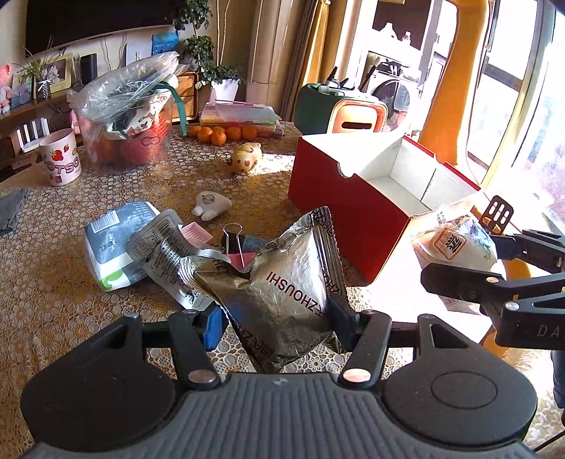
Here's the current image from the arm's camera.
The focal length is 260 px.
From the viewpoint of this photo, the surface at x=137, y=97 is 0.39 metres away.
The distance between the lens and the surface at x=444, y=243 is 0.13 metres.
The straight-line distance between the surface at x=86, y=308 and the surface at x=182, y=29 is 1.82 metres.
Looking through the camera, the surface at x=272, y=287 is about 0.13 metres away.
Comparing how far the surface at x=284, y=24 and the surface at x=86, y=308 are from the camera, the nearer is the surface at x=86, y=308.
Looking at the surface at x=420, y=58 and the surface at x=182, y=29, the one further back is the surface at x=420, y=58.
